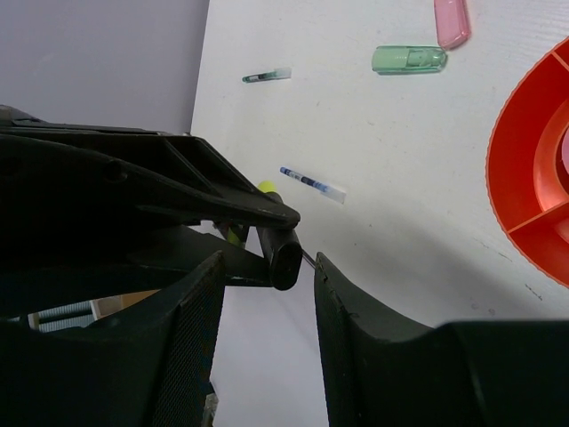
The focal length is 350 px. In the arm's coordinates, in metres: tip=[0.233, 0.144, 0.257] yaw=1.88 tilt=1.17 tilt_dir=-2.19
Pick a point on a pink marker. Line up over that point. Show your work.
Pink marker: at (451, 20)
Going straight down, the gripper lands at: (273, 257)
Offset right in the picture: about -0.055 m (measured in the arm's xy plane; from this camera angle, the point appears right of the landing spot)
Offset up in the picture: about 0.191 m
Picture right, in the arm's axes = (cos(yaw), sin(yaw)) = (cos(1.88), sin(1.88)) = (-0.304, 0.953)
Picture up, in the arm's axes = (-sin(yaw), cos(yaw)) = (-0.953, -0.304)
Move = offset right * picture right + offset up * picture up = -0.055 * (-0.304, 0.953) + 0.191 * (-0.953, -0.304) = (-0.165, -0.110) m
New position = tip + move = (0.233, 0.144) + (-0.165, -0.110) = (0.068, 0.034) m
Distance to move = sqrt((-0.165)^2 + (-0.110)^2) = 0.198 m
Lined up before the move (within 0.02 m)? 0.198 >= 0.02, so no
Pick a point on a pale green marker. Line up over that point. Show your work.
Pale green marker: at (409, 60)
Going straight down, the gripper lands at: (273, 257)
Offset right in the picture: about -0.098 m (measured in the arm's xy plane; from this camera angle, the point appears right of the landing spot)
Offset up in the picture: about 0.167 m
Picture right, in the arm's axes = (cos(yaw), sin(yaw)) = (cos(1.88), sin(1.88)) = (-0.304, 0.953)
Picture up, in the arm's axes = (-sin(yaw), cos(yaw)) = (-0.953, -0.304)
Move = offset right * picture right + offset up * picture up = -0.098 * (-0.304, 0.953) + 0.167 * (-0.953, -0.304) = (-0.129, -0.144) m
New position = tip + move = (0.233, 0.144) + (-0.129, -0.144) = (0.104, 0.000) m
Distance to move = sqrt((-0.129)^2 + (-0.144)^2) = 0.193 m
Lined up before the move (within 0.02 m)? 0.193 >= 0.02, so no
